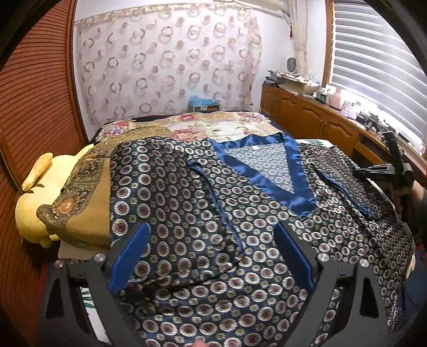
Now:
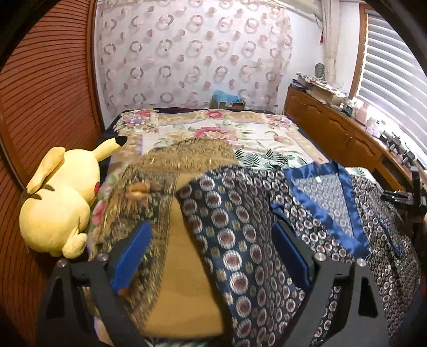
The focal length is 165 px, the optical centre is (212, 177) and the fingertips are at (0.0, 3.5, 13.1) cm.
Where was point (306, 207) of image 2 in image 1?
[233, 167]
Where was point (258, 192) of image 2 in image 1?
[172, 152]
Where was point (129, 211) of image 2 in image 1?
[83, 168]
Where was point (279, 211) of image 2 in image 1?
[196, 168]
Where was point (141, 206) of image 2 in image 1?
[89, 164]
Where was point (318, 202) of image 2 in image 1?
[250, 164]
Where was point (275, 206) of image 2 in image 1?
[191, 164]
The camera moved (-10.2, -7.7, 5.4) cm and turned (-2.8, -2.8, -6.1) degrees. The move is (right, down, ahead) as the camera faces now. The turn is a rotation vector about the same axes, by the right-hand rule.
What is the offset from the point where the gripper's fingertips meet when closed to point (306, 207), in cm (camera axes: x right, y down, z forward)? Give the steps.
Same point in image 1: (233, 167)
Lens distortion: too large to triangulate
Estimated depth ≈ 23.5 cm
Right of the camera ≈ 15.6 cm
Down from the camera ≈ 5.0 cm
Offset = (right, down, depth) - fingertips = (15.6, 5.0, 23.5) - (0.0, 3.5, 13.1) = (15.6, 1.5, 10.4) cm
Between the fingers? no
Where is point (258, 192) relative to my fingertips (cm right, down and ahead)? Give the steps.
Same point in image 1: (172, 152)
Lens distortion: small
With the camera's turn undone = (172, 152) rotated by (2.8, 2.8, 6.1) degrees = (183, 140)
Disparity in x = 183 - 258 = -75 px
Pixels from centre = 183 - 212 = -29 px
Depth = (focal length * move right - pixels from centre * move ahead) / disparity = (165 * (-10.2) - (-29) * 5.4) / (-75) = (-1683 - (-156.6)) / (-75) = -1526.4 / (-75) = 20.4 cm
Right of the camera ≈ 5.9 cm
Down from the camera ≈ 2.0 cm
Offset = (right, down, depth) - fingertips = (5.9, 2.0, 20.4) - (0.0, 3.5, 13.1) = (5.9, -1.5, 7.3) cm
Between the fingers? no
